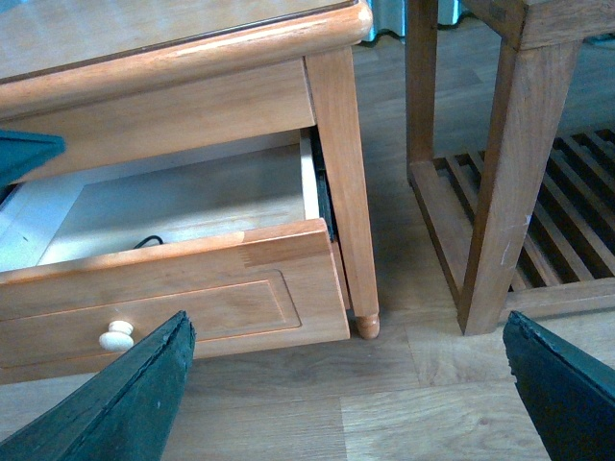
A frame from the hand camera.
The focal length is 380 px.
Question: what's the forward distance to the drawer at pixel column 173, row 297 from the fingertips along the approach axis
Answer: That'd be 154 mm.

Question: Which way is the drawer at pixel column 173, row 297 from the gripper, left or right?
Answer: Left, I think.

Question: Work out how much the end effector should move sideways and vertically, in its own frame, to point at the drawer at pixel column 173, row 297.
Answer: It's 112 mm left and 118 mm down.

